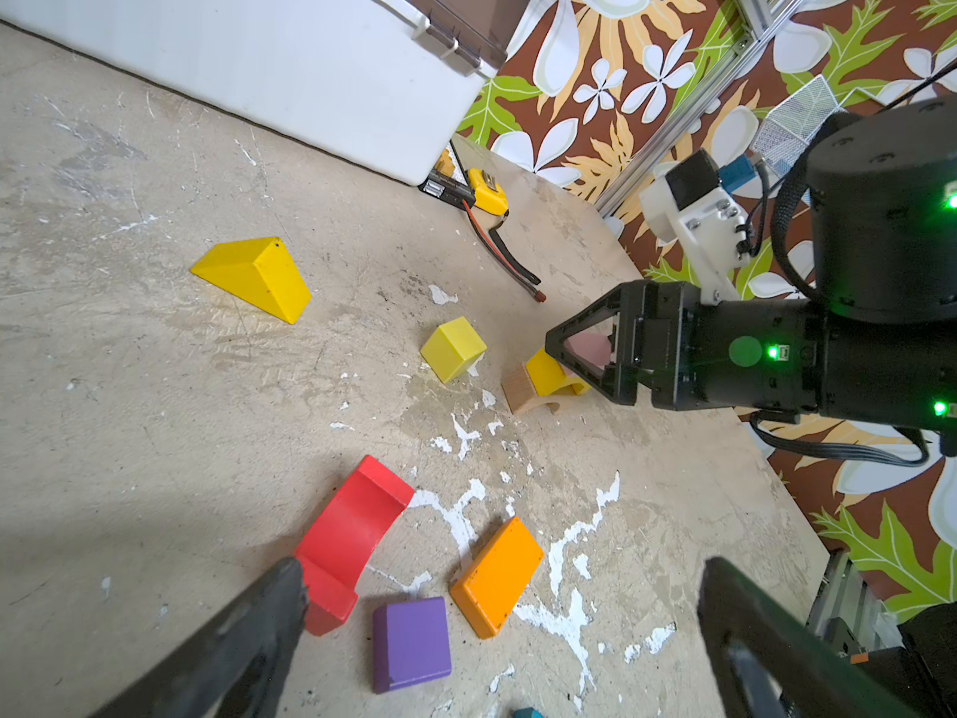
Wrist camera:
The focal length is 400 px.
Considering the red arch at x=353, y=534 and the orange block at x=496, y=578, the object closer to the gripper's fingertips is the red arch.
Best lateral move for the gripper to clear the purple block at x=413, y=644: right.
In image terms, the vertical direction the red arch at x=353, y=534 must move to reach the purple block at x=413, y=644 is down.
